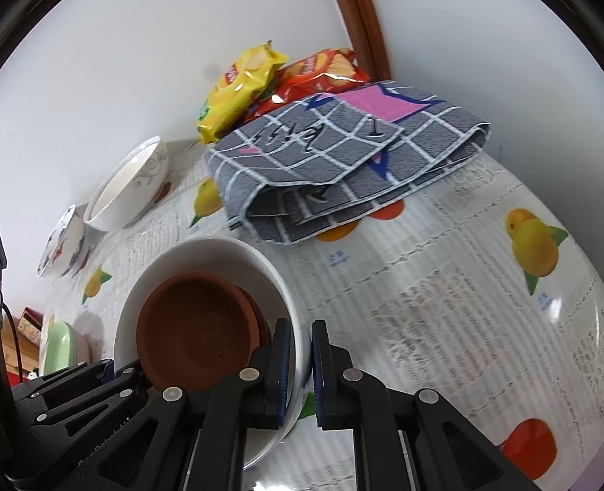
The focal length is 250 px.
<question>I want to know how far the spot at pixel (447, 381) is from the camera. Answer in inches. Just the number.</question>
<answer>4.5</answer>
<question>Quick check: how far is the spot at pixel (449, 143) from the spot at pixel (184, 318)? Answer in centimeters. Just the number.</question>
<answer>23.5</answer>
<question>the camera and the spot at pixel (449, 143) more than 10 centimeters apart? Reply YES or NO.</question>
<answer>YES</answer>
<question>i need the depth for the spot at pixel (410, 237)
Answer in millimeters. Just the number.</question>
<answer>177</answer>
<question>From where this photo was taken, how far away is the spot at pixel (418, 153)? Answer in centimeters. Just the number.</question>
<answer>18.9</answer>
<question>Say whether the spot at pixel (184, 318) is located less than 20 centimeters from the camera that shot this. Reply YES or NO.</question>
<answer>YES</answer>
